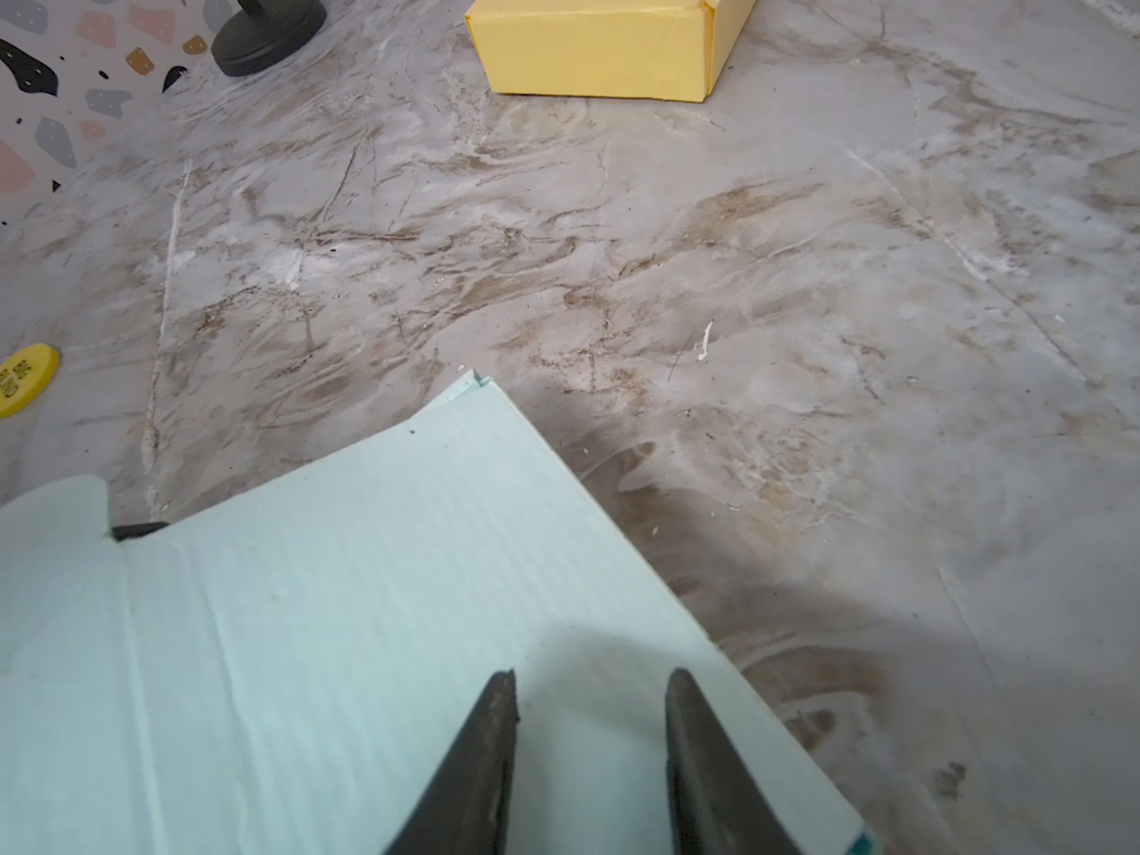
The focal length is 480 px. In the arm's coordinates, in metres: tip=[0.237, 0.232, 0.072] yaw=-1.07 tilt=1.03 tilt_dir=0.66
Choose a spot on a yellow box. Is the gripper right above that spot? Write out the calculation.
Yellow box: pixel (623, 48)
Where the gripper would land: (598, 698)
Offset right in the image ≈ 0.015 m
Offset up in the image ≈ 0.293 m
Image right, in the arm's axes = (cos(yaw), sin(yaw)) = (cos(-1.07), sin(-1.07)) = (0.480, -0.877)
Image up, in the arm's axes = (-sin(yaw), cos(yaw)) = (0.877, 0.480)
Move = offset right × image right + offset up × image up = 0.015 × (0.480, -0.877) + 0.293 × (0.877, 0.480) = (0.264, 0.127) m
Target = tip + move = (0.237, 0.232) + (0.264, 0.127) = (0.501, 0.359) m
Distance to move = √(0.264² + 0.127²) = 0.293 m
Lined up (within 0.02 m)? 0.293 ≥ 0.02, so no
